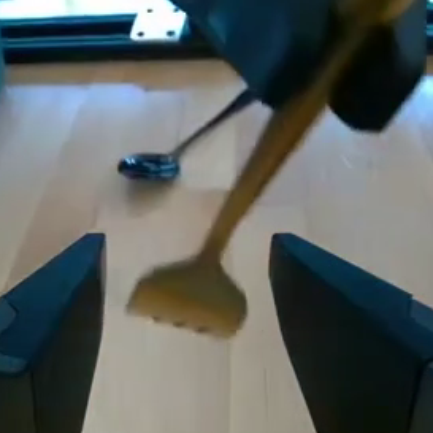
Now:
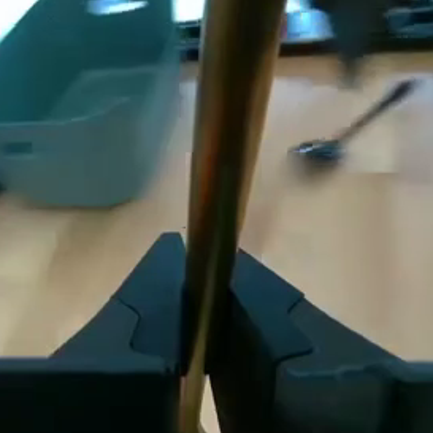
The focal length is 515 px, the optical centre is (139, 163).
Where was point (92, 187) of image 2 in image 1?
out of view
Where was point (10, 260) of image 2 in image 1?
out of view
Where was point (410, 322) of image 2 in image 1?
[243, 381]
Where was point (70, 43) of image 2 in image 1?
out of view
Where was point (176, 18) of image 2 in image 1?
out of view
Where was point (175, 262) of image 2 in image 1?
on the gripper
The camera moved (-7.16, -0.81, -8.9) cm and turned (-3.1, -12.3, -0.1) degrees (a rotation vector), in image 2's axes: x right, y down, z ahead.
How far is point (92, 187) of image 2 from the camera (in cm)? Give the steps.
Same point in image 1: out of view, so can't triangulate
Depth ~ 45.9 cm
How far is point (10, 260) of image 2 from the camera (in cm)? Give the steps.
Same point in image 1: out of view, so can't triangulate
Depth ~ 46.7 cm
